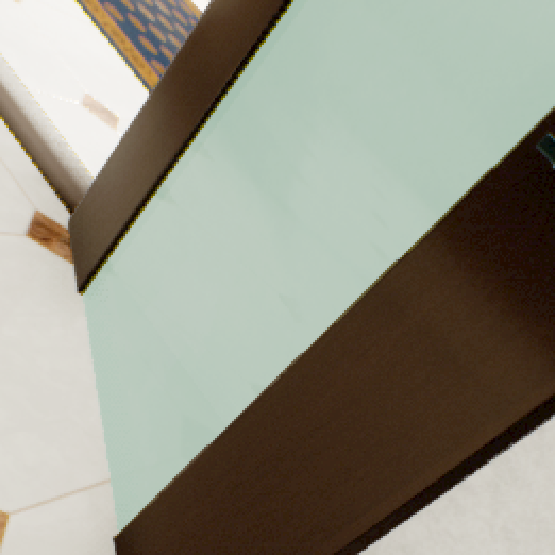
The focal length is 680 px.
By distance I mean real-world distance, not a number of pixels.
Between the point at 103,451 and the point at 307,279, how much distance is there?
67cm

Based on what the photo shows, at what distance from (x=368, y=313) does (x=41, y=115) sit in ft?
6.07

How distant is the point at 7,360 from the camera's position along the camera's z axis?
4.85 feet

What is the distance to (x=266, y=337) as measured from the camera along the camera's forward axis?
71.7 inches

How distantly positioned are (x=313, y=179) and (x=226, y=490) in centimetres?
91

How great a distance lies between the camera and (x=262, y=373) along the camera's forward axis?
182cm

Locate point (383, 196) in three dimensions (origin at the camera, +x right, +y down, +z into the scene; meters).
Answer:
(0.24, -0.17, 1.68)

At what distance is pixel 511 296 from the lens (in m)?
0.85

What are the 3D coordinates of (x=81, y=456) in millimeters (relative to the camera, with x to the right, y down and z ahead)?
(-423, 387, 1406)

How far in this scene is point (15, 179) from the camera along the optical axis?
6.81 feet

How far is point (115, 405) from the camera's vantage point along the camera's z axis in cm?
161

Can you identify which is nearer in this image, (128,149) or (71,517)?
(71,517)

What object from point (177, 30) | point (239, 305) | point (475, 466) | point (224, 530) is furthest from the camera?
point (177, 30)

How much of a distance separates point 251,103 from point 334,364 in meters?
1.01

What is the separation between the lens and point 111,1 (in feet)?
13.6

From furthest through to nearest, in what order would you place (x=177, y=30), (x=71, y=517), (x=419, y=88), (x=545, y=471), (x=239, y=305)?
1. (x=177, y=30)
2. (x=239, y=305)
3. (x=419, y=88)
4. (x=545, y=471)
5. (x=71, y=517)

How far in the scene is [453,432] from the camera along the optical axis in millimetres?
823

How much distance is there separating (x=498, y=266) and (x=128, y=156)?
1.25 meters

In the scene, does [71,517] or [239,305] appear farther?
[239,305]

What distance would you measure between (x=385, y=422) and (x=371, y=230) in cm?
84

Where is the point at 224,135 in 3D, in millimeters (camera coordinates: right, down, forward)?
(-142, -344, 1896)

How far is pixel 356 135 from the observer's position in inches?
67.6

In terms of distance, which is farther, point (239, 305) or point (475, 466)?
point (239, 305)
